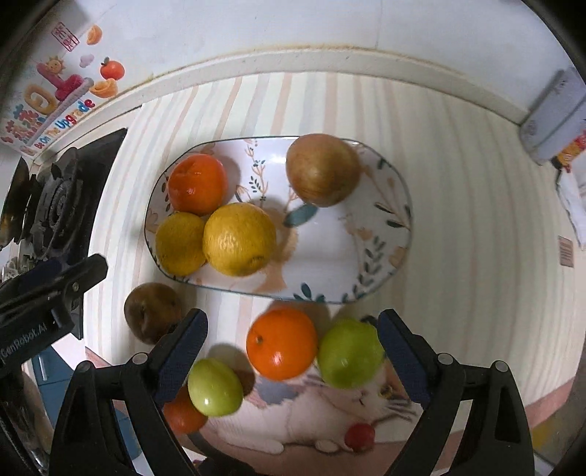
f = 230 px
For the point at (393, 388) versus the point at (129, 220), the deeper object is the point at (129, 220).
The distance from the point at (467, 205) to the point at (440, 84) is 8 inches.
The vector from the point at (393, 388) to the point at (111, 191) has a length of 19 inches.
